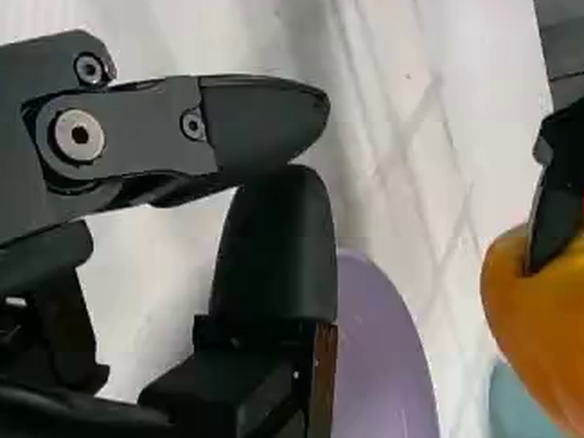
Operator: Guess how far the spot at pixel (421, 429) is from the lens. Roughly is fine.
Robot: 0.36m
Operator: Could you estimate how far the spot at pixel (36, 15) is from the camera? Roughly is fine.
Robot: 0.22m
Operator: Camera-to-spot at pixel (577, 167) range? Roughly is fine.
Robot: 0.28m
Operator: How far from the camera would you say the spot at pixel (135, 329) is? Roughly is fine.
Robot: 0.24m
Operator: Can you estimate how far the spot at pixel (579, 245) is from the spot at pixel (577, 167)? Roughly is fine.
Robot: 0.03m
Operator: What is the direct line distance between the spot at pixel (36, 15) and the spot at pixel (581, 306)? Roughly is fine.
Robot: 0.21m
